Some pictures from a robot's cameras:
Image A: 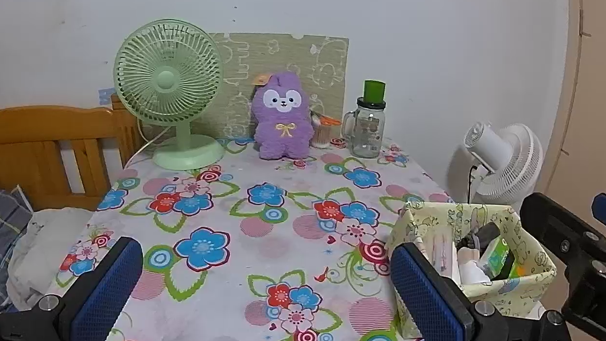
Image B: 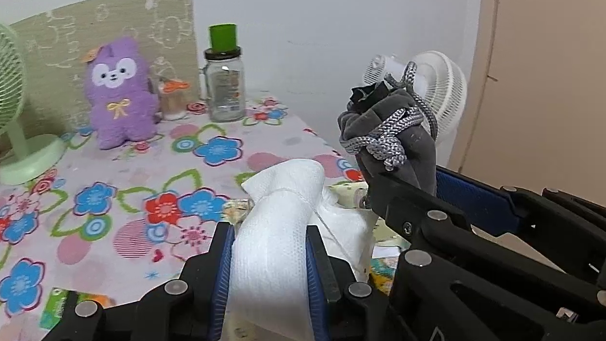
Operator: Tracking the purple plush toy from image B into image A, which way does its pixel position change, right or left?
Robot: right
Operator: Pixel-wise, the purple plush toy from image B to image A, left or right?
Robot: right
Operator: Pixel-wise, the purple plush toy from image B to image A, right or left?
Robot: right
